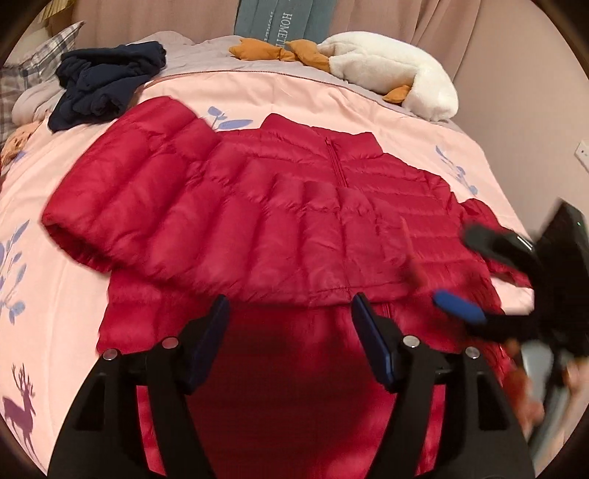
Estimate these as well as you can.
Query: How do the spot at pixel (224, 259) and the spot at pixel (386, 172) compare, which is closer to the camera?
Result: the spot at pixel (224, 259)
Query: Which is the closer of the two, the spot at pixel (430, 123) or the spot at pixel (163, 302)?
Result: the spot at pixel (163, 302)
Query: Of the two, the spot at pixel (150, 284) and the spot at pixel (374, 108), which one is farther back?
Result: the spot at pixel (374, 108)
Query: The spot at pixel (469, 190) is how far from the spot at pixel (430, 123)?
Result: 0.241 meters
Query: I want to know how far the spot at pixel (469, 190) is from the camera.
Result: 0.414 meters
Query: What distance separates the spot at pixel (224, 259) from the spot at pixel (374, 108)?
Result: 0.510 meters
